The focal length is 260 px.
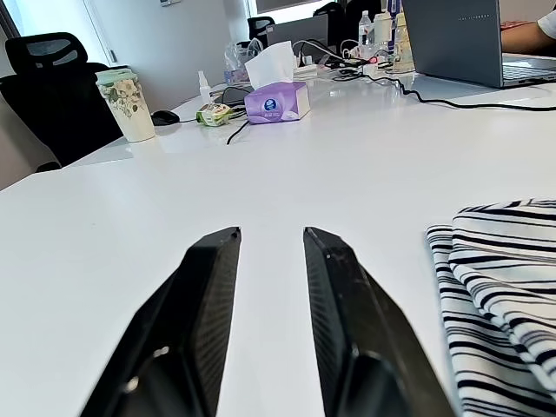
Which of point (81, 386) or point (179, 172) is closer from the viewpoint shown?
point (81, 386)

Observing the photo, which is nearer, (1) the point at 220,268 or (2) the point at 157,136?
(1) the point at 220,268

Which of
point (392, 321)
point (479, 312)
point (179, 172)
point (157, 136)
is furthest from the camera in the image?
point (157, 136)

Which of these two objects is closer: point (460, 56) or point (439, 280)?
point (439, 280)

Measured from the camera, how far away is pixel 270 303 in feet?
0.611

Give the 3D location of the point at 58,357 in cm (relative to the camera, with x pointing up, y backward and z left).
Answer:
(-9.2, -17.9, 15.2)

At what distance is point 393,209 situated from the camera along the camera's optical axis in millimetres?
252

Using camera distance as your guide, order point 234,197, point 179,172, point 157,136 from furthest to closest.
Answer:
1. point 157,136
2. point 179,172
3. point 234,197

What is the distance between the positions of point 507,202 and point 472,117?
269 millimetres

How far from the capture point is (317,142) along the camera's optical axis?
1.455 ft

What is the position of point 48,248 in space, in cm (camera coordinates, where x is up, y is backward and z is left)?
(-3.0, -30.3, 26.7)

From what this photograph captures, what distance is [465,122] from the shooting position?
0.402m

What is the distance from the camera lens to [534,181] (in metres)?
0.250

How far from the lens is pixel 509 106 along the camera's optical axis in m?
0.419

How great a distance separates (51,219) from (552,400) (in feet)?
1.696

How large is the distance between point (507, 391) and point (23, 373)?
0.281 meters

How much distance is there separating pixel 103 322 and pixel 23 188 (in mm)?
509

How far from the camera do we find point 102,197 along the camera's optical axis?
0.401 meters

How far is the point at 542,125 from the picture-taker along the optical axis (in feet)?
1.139

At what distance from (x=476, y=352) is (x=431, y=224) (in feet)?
0.387

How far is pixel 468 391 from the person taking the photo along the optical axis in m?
0.117

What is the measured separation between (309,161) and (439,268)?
0.800ft

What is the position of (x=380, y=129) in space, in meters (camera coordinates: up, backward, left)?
(0.156, -0.440, -0.169)
